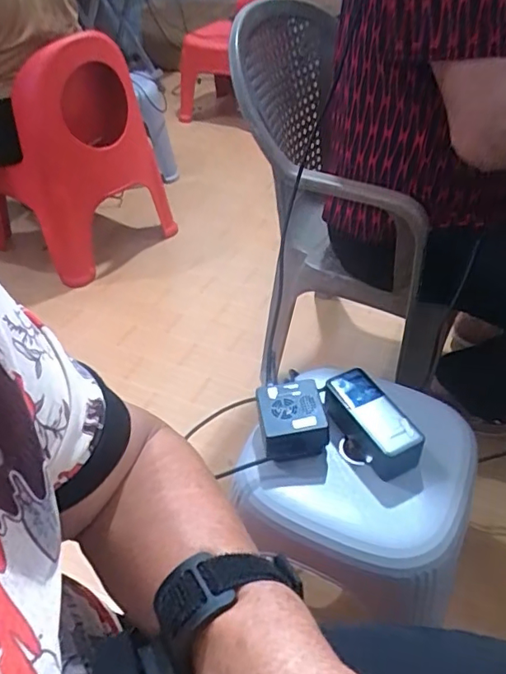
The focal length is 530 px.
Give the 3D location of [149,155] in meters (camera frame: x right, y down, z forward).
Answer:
(-0.255, -0.447, 1.317)

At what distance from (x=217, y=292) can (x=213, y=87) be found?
3.545ft

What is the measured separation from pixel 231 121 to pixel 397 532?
71.69 inches

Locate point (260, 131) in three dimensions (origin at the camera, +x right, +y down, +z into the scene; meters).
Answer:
(0.010, -0.273, 0.709)

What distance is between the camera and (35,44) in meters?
0.978

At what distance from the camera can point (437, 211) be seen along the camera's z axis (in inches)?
28.95

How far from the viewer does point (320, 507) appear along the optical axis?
0.589m

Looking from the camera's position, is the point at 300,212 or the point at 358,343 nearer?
the point at 300,212

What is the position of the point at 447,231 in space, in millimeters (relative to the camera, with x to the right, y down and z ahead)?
(278, -151, 764)

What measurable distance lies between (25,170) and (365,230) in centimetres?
76.6

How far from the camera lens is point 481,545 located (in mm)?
855

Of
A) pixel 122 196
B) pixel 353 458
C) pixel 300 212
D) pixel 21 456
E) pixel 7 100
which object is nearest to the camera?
pixel 21 456

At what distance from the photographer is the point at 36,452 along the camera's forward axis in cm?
20.6

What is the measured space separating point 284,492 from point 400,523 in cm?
12.9

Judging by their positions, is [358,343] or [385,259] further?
[358,343]

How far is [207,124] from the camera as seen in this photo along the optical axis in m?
2.103

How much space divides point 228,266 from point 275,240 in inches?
7.05

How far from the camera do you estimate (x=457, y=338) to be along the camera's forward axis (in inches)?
47.45

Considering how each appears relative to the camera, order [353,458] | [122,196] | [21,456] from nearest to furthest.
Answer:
[21,456] < [353,458] < [122,196]

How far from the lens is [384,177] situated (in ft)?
2.808

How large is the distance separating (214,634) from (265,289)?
3.764 feet

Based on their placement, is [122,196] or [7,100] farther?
[122,196]

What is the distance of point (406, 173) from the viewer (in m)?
0.843
